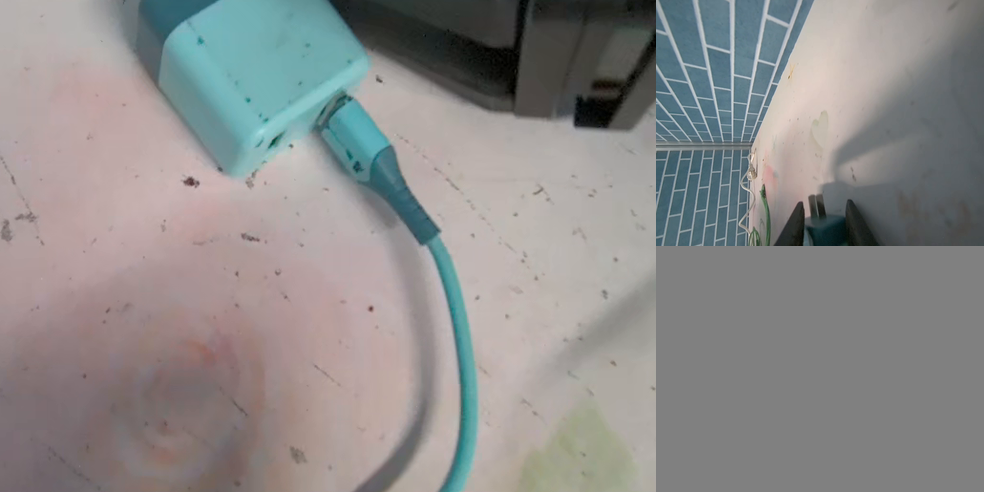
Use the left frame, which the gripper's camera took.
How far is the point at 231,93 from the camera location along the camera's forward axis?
0.478ft

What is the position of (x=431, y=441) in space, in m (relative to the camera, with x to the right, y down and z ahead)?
(0.021, 0.042, 0.162)

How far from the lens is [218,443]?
146 mm

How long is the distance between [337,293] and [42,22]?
10.5 centimetres

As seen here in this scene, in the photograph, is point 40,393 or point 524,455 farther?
point 524,455

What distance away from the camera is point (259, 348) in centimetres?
15.5

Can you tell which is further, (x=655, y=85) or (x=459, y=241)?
(x=459, y=241)

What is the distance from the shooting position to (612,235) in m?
0.193

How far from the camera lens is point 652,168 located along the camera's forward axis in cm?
20.3

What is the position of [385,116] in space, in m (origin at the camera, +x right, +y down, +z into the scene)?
(0.013, -0.033, 0.183)

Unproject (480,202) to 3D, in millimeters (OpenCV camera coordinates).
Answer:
(37, -11, 184)

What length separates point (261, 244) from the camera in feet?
0.532

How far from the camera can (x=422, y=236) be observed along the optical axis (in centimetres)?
16.7

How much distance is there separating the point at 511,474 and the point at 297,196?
7.7 cm

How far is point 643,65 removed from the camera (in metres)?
0.139

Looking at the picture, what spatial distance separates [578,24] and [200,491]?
113 millimetres

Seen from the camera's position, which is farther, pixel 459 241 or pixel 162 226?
pixel 459 241

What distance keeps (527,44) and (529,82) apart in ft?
0.075

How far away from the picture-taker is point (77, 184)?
15.2 centimetres

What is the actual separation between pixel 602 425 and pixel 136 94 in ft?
0.452

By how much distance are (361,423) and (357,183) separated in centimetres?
5.6
